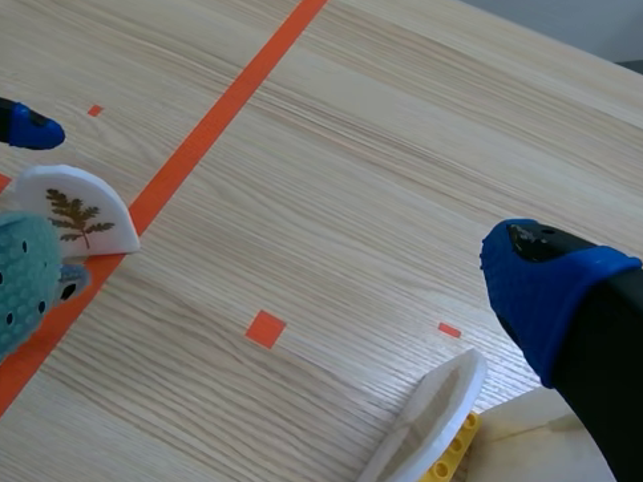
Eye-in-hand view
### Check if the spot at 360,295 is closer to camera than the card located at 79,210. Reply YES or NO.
NO

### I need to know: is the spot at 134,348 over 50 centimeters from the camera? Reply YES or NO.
NO

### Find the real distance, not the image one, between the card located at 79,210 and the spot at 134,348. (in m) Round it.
0.09 meters

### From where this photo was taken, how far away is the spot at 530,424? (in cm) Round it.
25 centimeters

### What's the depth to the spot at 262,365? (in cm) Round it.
32 centimeters

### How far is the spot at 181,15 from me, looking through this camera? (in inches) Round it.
18 inches

